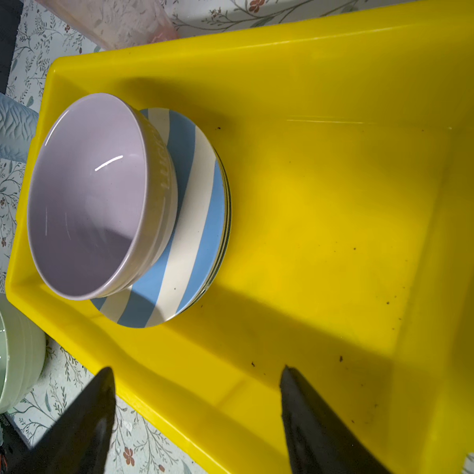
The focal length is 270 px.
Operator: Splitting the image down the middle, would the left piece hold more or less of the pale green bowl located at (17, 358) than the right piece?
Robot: more
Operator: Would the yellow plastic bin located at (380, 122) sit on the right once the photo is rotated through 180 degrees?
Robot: no
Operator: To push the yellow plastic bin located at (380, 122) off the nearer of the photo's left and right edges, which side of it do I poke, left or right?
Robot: left
